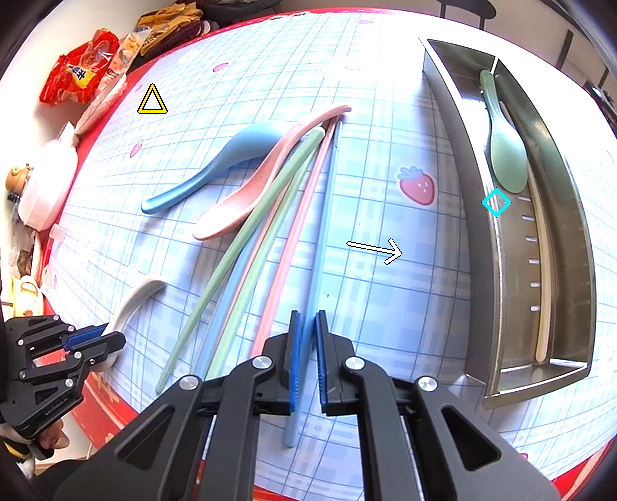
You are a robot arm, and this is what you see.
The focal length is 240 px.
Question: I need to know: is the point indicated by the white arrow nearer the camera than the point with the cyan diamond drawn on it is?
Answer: no

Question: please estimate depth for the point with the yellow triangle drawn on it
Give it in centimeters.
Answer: roughly 27.1 cm

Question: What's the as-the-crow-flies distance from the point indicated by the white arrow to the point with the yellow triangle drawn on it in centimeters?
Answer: roughly 43.8 cm

